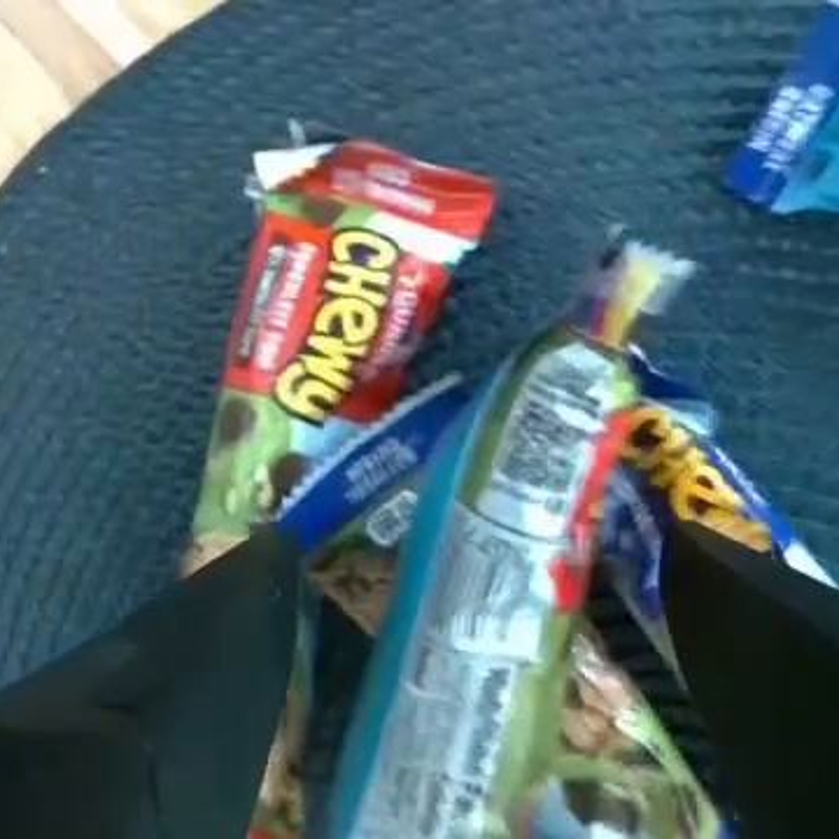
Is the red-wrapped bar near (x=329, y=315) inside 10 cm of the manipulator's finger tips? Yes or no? yes
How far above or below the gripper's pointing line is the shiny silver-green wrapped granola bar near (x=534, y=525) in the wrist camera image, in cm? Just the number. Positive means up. +0.9
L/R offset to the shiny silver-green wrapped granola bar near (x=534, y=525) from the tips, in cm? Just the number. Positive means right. +0.6
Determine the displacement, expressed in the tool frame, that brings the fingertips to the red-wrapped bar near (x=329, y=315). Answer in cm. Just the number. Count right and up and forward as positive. -2.4, +2.8, +2.9
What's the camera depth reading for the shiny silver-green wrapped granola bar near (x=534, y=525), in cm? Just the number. 9.8
